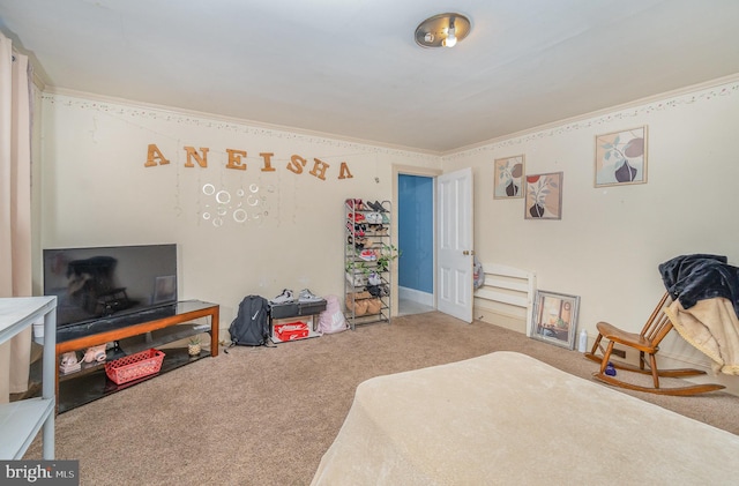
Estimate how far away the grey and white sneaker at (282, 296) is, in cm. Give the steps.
Edges: (269, 300), (294, 296)
Real size across the line of sight: about 28.3 cm
Size in the image = sqrt((294 - 269)^2 + (300 - 296)^2) = 25 px
Focal length: about 320 px
Distance = focal length * real size / size in the image = 320 * 28.3 / 25 = 362.2 cm
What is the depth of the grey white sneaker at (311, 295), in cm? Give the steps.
Edges: (298, 297), (324, 299)
Real size across the line of sight: about 29.8 cm
Size in the image = sqrt((324 - 298)^2 + (299 - 297)^2) = 26 px
Distance = focal length * real size / size in the image = 320 * 29.8 / 26 = 366.8 cm
